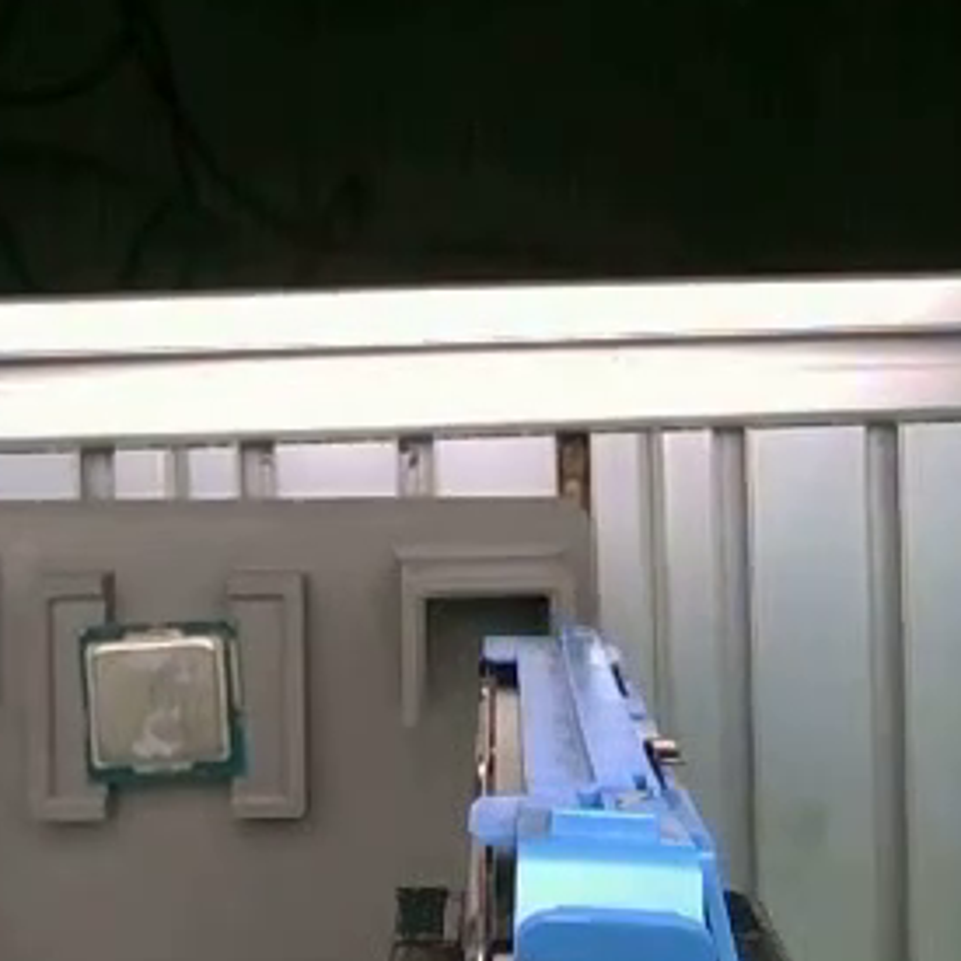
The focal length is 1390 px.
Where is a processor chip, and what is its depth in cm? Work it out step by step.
Position in the image: (162, 679)
Opposite edges: (156, 627), (166, 777)
Size in the image = sqrt((166 - 156)^2 + (777 - 627)^2) = 150 px
True size: about 3.6 cm
Depth = focal length * true size / size in the image = 1390 * 3.6 / 150 = 33.4 cm
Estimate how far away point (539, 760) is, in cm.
17.0
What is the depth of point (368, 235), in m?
1.19
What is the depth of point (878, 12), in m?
1.21
